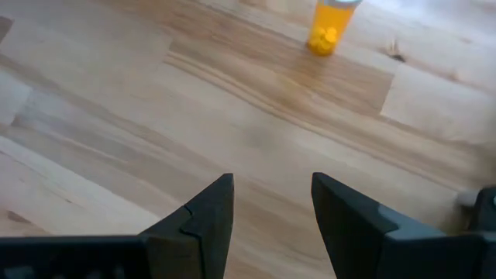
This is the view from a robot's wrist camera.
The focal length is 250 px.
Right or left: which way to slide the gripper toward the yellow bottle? Right.
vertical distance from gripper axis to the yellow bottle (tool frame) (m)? Up: 0.058 m.
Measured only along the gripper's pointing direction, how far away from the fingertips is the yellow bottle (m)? ~0.097 m.
